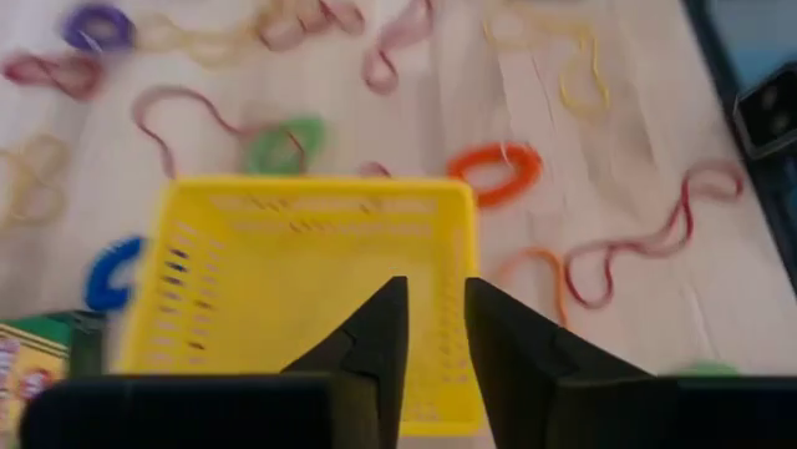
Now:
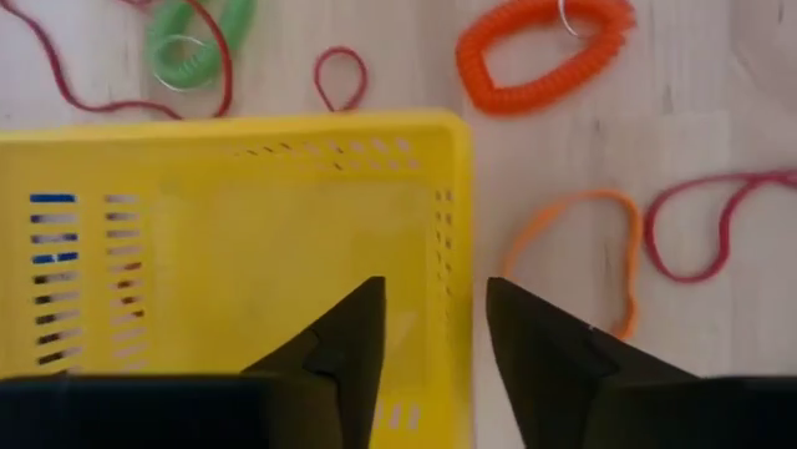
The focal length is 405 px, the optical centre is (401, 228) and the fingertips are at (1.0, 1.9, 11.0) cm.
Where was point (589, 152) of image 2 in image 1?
[527, 229]
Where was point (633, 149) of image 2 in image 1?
[551, 228]
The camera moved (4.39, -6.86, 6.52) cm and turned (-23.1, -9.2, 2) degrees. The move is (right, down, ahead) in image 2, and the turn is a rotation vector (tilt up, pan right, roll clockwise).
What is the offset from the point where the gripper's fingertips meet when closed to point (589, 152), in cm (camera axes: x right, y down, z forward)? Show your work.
Same point in image 1: (527, 229)
Lens distortion: small
Corrected for the turn = (527, 229) rotated by (23.1, 9.2, -2) degrees = (616, 43)
Shift in y = 43 − 152 = -109 px
Pixels from centre = 43 − 228 = -185 px
Depth = (focal length × move down − pixels from centre × move ahead) / shift = (405 × (-6.86) − (-185) × 6.52) / (-109) = (-2778.3 − (-1206.2)) / (-109) = -1572.1 / (-109) = 14.4 cm
Right of the camera = (x − centre x) × depth / focal length = (589 − 401) × 14.4 / 405 = 6.7 cm
Down from the camera = (y − centre y) × depth / focal length = (152 − 228) × 14.4 / 405 = -2.7 cm
From the fingertips = (right, down, depth) − fingertips = (6.7, -2.7, 14.4) − (1.0, 1.9, 11.0) = (5.7, -4.6, 3.4) cm
Between the fingers? no
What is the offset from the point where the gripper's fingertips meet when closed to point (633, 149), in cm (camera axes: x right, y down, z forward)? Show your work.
Same point in image 1: (551, 228)
Lens distortion: small
Corrected for the turn = (551, 228) rotated by (23.1, 9.2, -2) degrees = (647, 40)
Shift in y = 40 − 149 = -109 px
Pixels from centre = 40 − 228 = -188 px
Depth = (focal length × move down − pixels from centre × move ahead) / shift = (405 × (-6.86) − (-188) × 6.52) / (-109) = (-2778.3 − (-1225.76)) / (-109) = -1552.54 / (-109) = 14.2 cm
Right of the camera = (x − centre x) × depth / focal length = (633 − 401) × 14.2 / 405 = 8.1 cm
Down from the camera = (y − centre y) × depth / focal length = (149 − 228) × 14.2 / 405 = -2.8 cm
From the fingertips = (right, down, depth) − fingertips = (8.1, -2.8, 14.2) − (1.0, 1.9, 11.0) = (7.1, -4.7, 3.2) cm
Between the fingers? no
